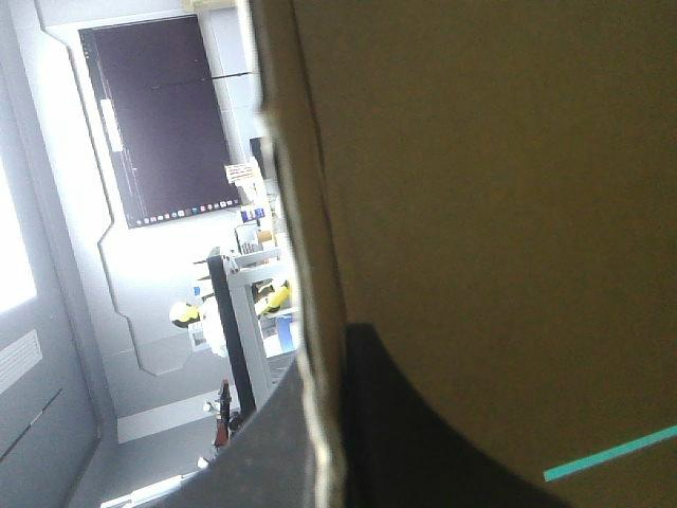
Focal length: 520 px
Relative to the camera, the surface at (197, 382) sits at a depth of 4.79 meters.
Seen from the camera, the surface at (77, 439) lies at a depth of 4.28 meters.
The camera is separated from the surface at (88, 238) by 4.49 meters.
